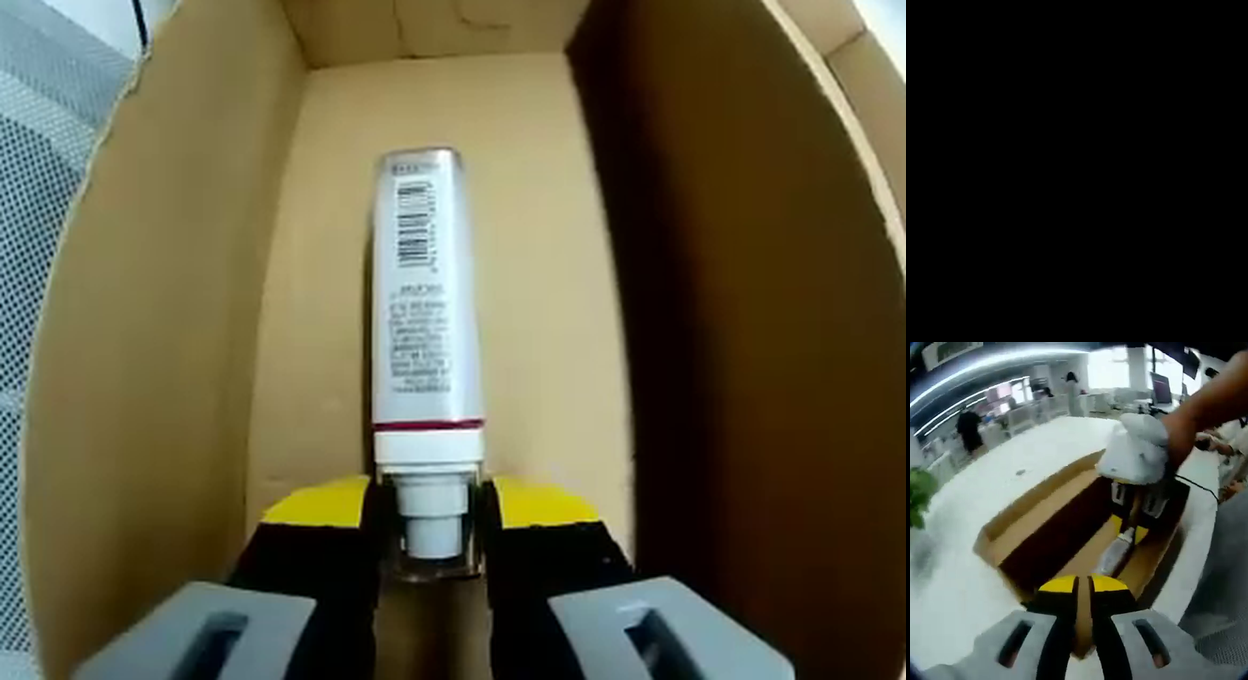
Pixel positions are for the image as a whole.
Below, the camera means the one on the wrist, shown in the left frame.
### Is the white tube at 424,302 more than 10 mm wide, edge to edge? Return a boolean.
true

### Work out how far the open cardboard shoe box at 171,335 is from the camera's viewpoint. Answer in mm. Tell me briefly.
Looks like 101 mm.

